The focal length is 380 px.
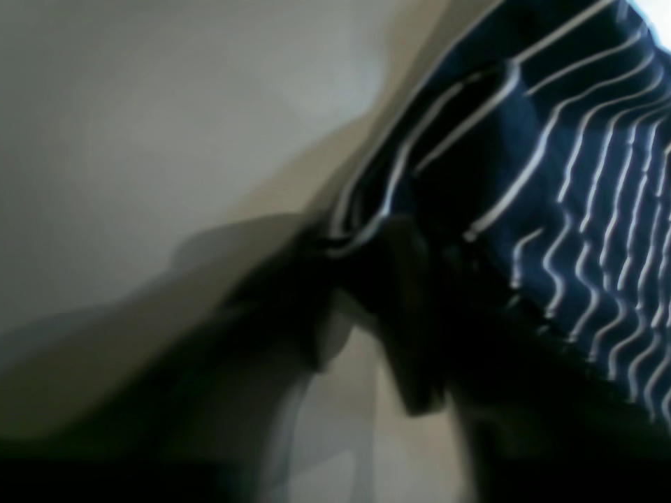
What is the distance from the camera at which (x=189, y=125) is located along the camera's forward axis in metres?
0.086

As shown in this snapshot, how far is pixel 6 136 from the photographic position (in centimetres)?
7.3

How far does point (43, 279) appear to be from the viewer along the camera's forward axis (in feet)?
0.239

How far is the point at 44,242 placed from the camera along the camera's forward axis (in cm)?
7.3

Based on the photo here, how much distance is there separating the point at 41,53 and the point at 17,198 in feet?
0.092

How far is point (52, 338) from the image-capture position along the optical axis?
7.3 centimetres

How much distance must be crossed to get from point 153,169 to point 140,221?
1.1 centimetres

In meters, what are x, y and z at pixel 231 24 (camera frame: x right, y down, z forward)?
(-0.024, -0.053, 0.091)

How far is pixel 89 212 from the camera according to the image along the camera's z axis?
0.077 metres

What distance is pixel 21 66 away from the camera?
7.4 cm

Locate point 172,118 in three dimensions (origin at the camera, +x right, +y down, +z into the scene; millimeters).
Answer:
(-34, -28, 84)

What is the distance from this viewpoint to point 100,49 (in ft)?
0.262

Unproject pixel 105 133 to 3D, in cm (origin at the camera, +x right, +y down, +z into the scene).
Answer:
(-4.5, -2.3, 7.9)

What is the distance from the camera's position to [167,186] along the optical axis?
3.26 inches

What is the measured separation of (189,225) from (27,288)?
29 millimetres
